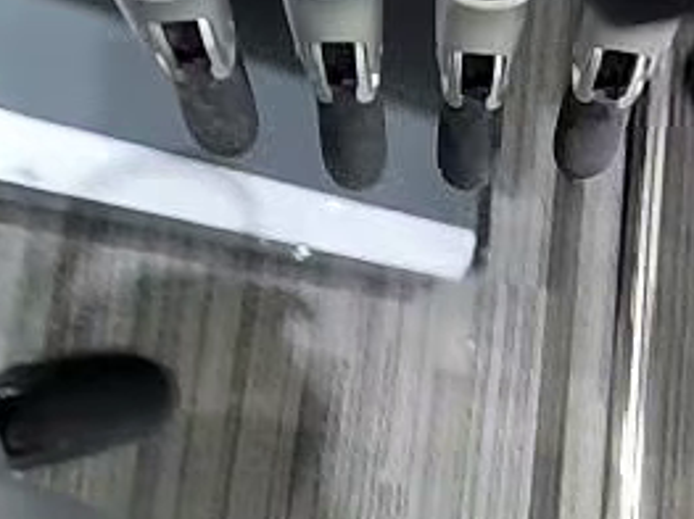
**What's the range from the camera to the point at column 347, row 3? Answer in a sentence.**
Seen from the camera, the point at column 347, row 3 lies at a depth of 147mm.

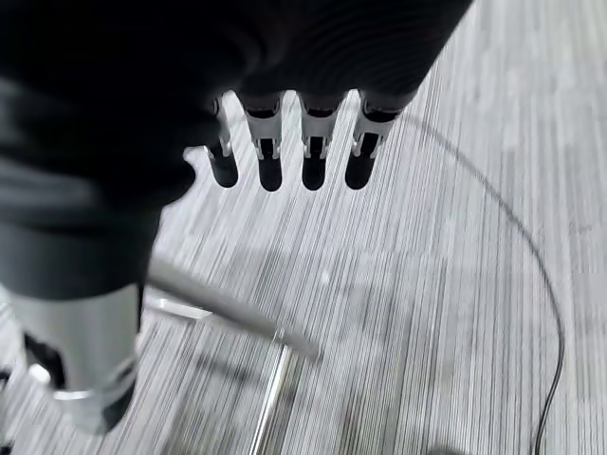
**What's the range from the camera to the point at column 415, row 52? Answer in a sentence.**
Seen from the camera, the point at column 415, row 52 lies at a depth of 78mm.

